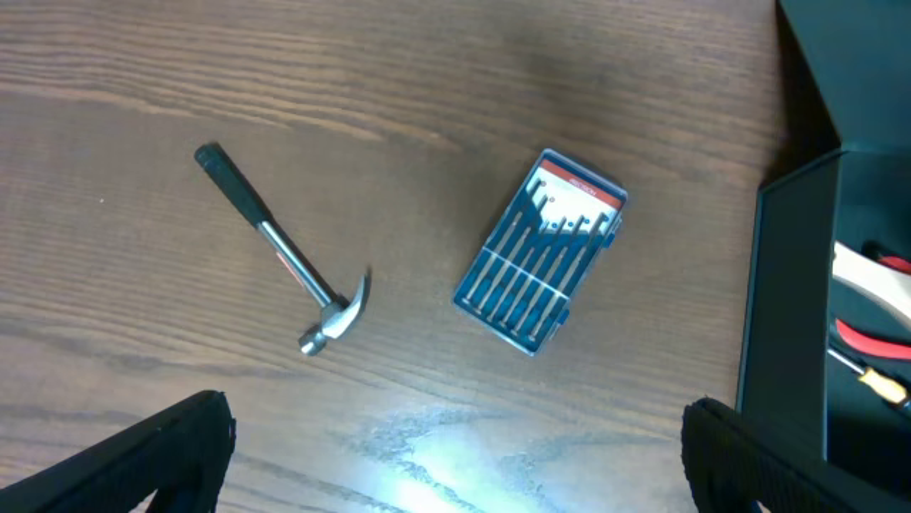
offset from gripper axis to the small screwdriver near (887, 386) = Right by 27.0 centimetres, then down by 12.8 centimetres.
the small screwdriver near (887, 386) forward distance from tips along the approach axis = 15.3 centimetres.
